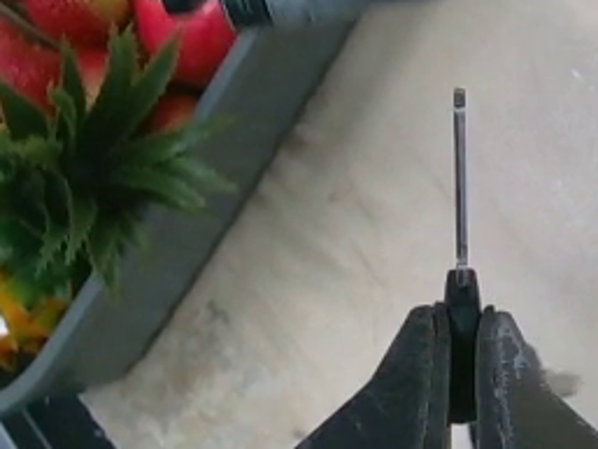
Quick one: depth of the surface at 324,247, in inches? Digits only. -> 15.3
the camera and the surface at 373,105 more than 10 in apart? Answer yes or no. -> Yes
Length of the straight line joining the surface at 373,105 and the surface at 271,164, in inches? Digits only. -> 2.3
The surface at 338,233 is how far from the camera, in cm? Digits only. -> 38.6
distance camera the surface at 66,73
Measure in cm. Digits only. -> 34.1
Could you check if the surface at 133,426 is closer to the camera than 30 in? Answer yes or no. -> Yes
